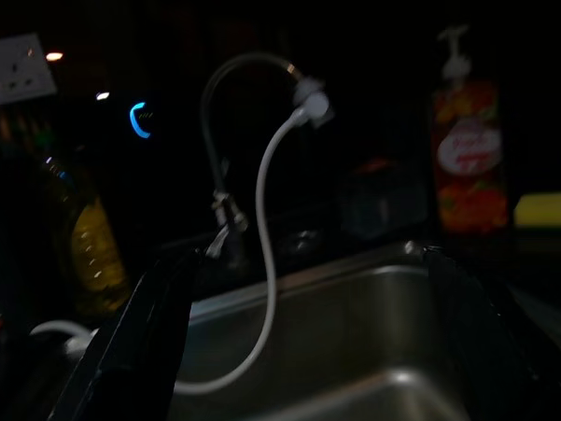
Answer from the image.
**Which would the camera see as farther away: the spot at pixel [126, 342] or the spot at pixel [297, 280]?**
spot at pixel [297, 280]

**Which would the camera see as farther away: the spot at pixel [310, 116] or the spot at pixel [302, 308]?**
spot at pixel [302, 308]

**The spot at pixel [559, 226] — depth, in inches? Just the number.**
19.2

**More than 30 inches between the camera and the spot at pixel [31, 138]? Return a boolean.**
False

